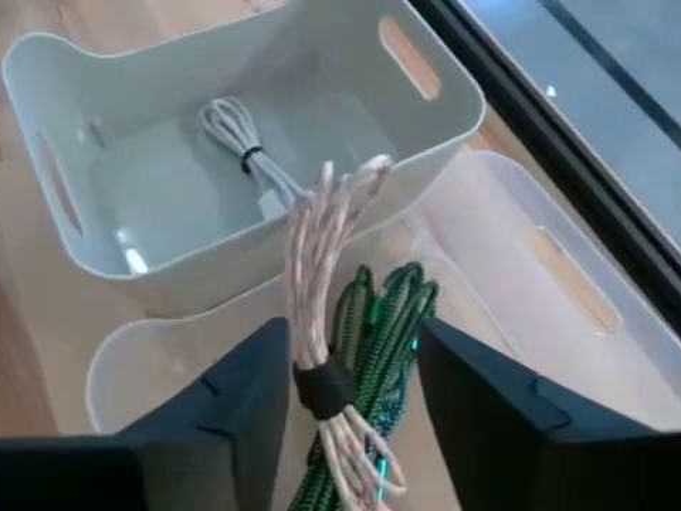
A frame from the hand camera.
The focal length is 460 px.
Do you know how far the fingertips are from the white bin at (353,97)? Use cm. Tell me briefly.
roughly 23.8 cm
